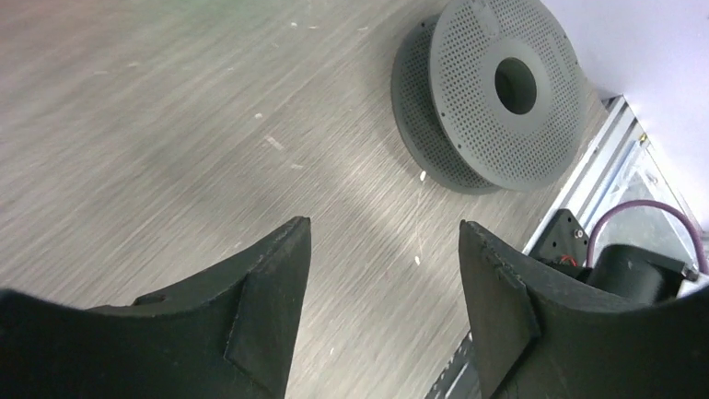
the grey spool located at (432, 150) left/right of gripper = right
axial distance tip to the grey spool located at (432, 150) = 196 millimeters
